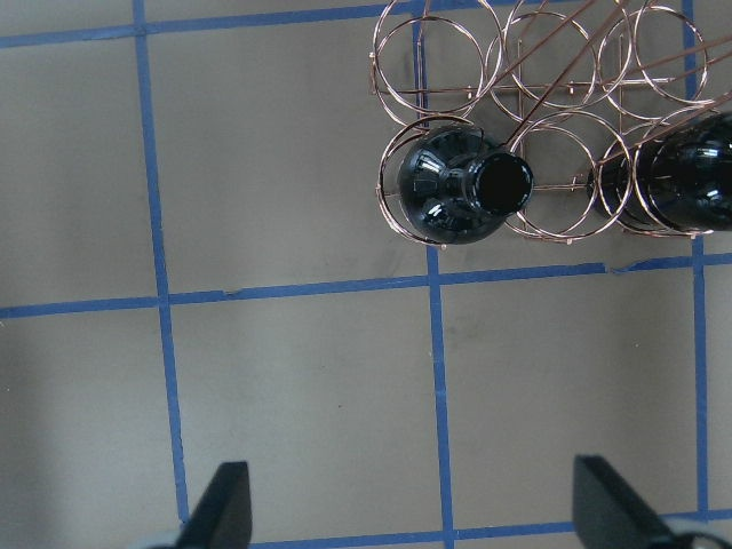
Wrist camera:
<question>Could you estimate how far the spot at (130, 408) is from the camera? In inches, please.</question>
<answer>19.2 inches</answer>
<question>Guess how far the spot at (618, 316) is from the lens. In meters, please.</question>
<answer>0.479 meters</answer>
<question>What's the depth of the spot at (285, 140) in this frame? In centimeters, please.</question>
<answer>46.9 centimeters</answer>
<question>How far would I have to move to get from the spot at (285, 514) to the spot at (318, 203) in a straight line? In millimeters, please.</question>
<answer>289 millimeters</answer>
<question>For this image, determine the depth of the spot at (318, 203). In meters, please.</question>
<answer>0.473 meters</answer>
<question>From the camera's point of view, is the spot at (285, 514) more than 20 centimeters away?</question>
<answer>yes</answer>
